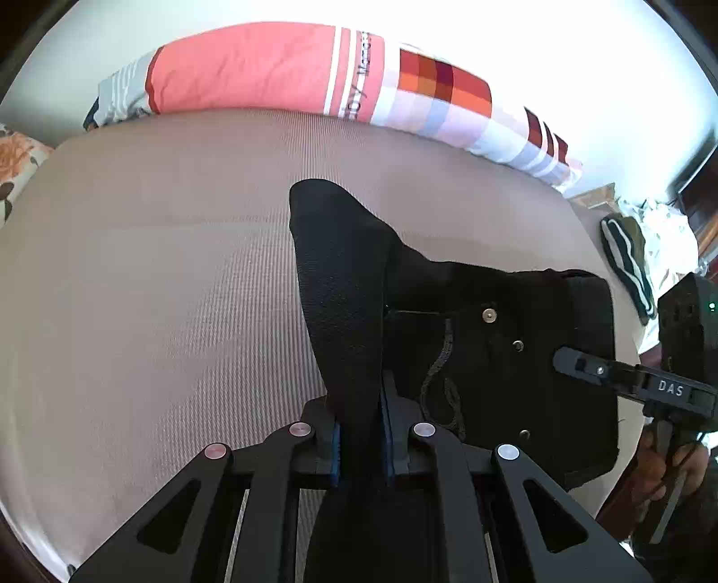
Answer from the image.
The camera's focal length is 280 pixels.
Operator: Camera distance of the beige woven bed cover at (157, 292)?
Robot: 176mm
Operator: Of the two, the surface at (508, 472) and the surface at (525, 318), which is closest to the camera?
Robot: the surface at (508, 472)
Operator: Is the distance from the camera to the surface at (466, 390) greater than the distance to the surface at (463, 196)? Answer yes or no.
Robot: no
